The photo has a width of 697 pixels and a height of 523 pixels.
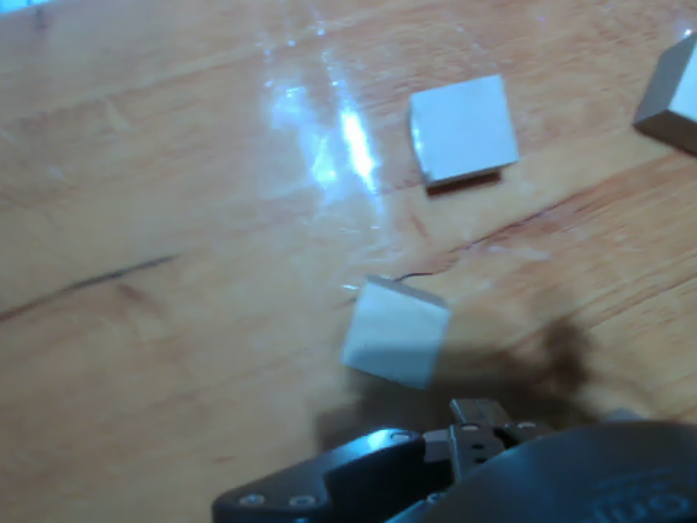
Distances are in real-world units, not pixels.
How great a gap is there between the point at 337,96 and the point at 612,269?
20.1cm

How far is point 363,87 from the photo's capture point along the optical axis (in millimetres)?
404

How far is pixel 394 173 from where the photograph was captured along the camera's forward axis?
1.329 ft

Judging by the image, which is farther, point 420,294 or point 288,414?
point 288,414

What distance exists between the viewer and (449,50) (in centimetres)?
40.3

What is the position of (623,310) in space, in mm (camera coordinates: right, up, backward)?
(171, -30, -405)

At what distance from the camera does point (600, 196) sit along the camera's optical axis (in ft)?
1.32

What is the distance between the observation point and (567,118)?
15.85 inches

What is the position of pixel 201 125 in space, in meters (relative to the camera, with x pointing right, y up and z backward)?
(-0.090, 0.083, -0.405)

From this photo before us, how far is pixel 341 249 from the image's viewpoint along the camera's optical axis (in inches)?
16.00

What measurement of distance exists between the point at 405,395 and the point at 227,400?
0.11 meters

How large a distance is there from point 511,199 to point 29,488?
13.67 inches

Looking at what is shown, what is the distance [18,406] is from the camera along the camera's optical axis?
1.346ft

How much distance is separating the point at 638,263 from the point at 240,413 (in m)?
0.26

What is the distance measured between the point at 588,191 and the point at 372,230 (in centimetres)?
13.6

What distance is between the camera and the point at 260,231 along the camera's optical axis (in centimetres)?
40.6

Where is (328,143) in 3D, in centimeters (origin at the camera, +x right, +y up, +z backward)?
(-1.2, 7.3, -40.5)

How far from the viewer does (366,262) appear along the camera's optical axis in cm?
40.6

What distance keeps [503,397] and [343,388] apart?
10.0 centimetres
